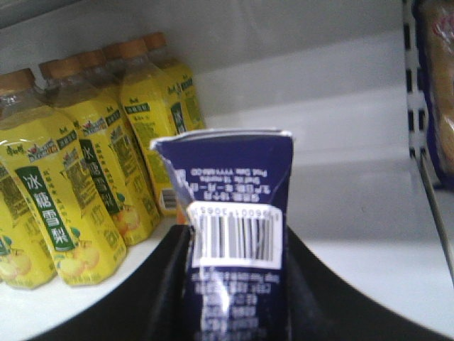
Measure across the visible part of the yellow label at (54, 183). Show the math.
Real size ≈ 17.8 cm
Edge pixels: (23, 111), (97, 282)
Size in the image = √((97 - 23)² + (282 - 111)²) = 186 px
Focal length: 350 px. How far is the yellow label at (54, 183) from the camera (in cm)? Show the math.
Distance from the camera = focal length × real size / size in the image = 350 × 17.8 / 186 = 33.5 cm
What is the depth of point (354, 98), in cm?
43.4
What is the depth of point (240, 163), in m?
0.09
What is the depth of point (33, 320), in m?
0.34
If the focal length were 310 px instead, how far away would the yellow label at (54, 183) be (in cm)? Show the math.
Distance from the camera = focal length × real size / size in the image = 310 × 17.8 / 186 = 29.7 cm
